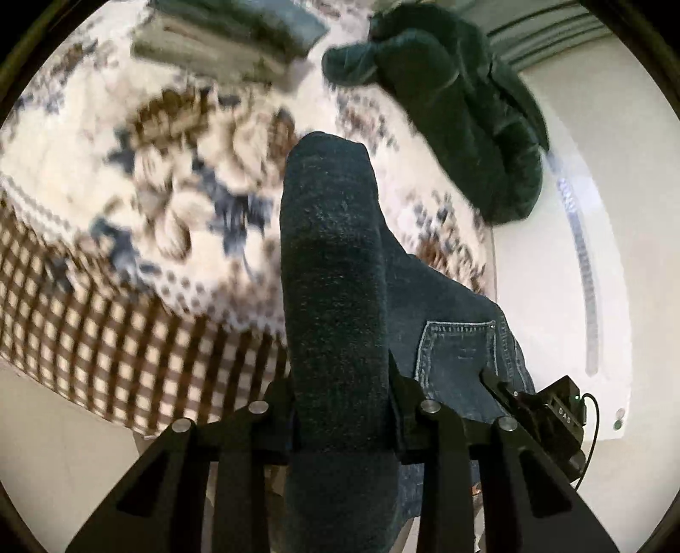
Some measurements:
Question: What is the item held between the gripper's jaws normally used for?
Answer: Wearing as clothing

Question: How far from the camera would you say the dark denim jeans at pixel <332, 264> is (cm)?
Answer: 8.6 centimetres

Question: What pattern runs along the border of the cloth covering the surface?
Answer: Brown and white checks

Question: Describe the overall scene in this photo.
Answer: A black gripper holds a piece of dark denim clothing above a surface covered with a patterned cloth. Folded fabric and a bunched-up dark green garment lie on the cloth near the top. A pale floor and a white object are visible around the edges.

